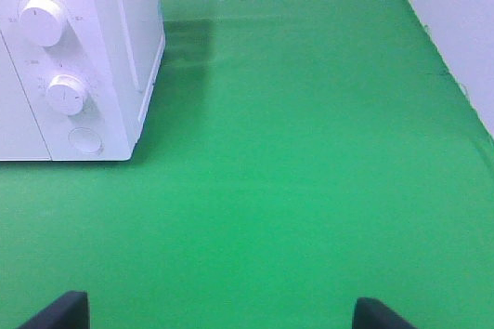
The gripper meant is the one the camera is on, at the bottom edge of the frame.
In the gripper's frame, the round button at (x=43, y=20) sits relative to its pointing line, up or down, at 77 millimetres up.
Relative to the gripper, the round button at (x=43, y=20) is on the left.
